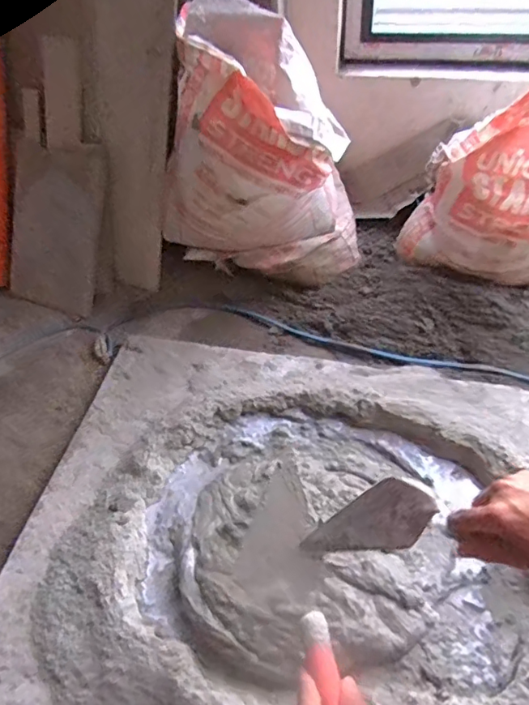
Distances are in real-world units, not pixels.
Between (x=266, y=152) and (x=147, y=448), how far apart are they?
0.523 meters

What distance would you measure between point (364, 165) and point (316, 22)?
288 millimetres

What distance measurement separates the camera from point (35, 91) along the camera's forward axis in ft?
3.162

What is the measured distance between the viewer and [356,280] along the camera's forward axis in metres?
1.039

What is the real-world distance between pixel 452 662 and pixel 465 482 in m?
0.240

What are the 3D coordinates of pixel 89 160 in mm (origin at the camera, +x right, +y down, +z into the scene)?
(-347, -382, 1003)

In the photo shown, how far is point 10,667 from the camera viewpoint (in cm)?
66.8

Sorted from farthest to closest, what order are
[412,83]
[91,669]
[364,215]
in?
1. [364,215]
2. [412,83]
3. [91,669]

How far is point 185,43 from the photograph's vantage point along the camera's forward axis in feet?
2.575

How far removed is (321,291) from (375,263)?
0.137 m

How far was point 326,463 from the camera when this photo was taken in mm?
788

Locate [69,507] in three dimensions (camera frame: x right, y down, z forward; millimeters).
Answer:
(-305, 242, 795)

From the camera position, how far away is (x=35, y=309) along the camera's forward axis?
1.089m

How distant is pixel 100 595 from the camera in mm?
669

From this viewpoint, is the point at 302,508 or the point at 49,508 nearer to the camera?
the point at 302,508

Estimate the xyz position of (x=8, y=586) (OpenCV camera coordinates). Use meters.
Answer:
(-0.365, 0.333, 0.728)

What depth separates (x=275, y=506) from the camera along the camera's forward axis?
22.05 inches

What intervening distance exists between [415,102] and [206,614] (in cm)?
99.3

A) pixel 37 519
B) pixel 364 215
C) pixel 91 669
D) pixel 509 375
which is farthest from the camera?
pixel 364 215

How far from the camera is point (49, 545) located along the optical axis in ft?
2.502

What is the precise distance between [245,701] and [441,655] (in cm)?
24.3

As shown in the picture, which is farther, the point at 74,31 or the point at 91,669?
the point at 74,31

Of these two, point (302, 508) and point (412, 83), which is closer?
point (302, 508)
